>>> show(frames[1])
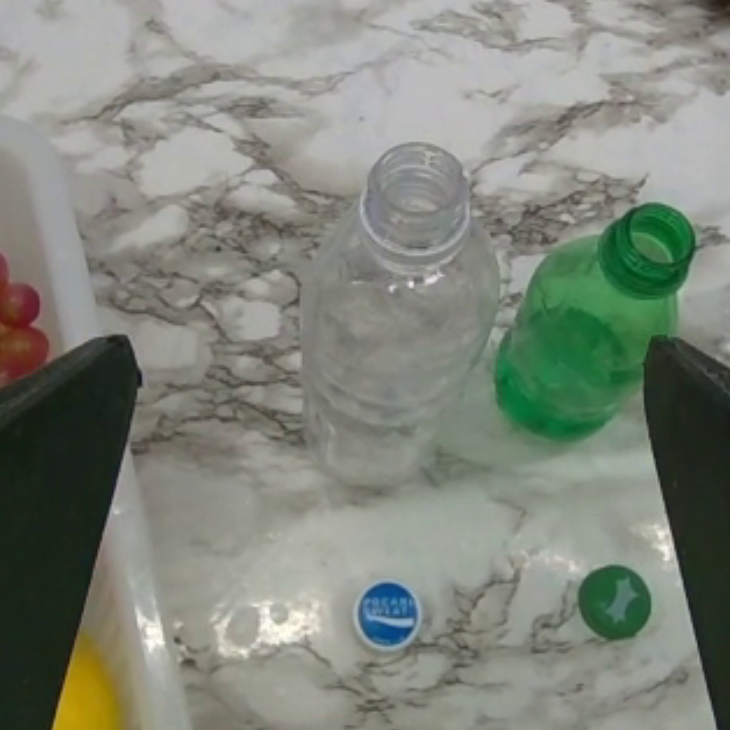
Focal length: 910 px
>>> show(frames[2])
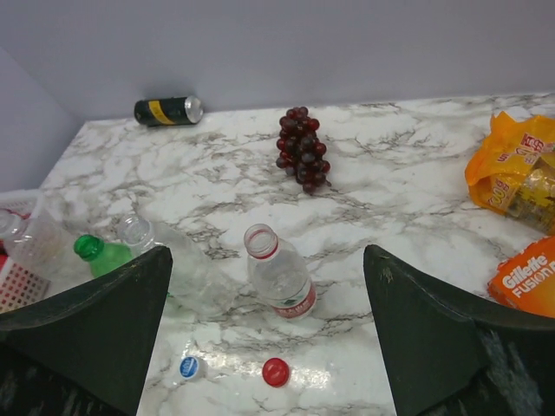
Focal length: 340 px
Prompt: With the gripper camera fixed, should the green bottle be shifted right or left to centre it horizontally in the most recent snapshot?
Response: right

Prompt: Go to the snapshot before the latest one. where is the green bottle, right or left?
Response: right

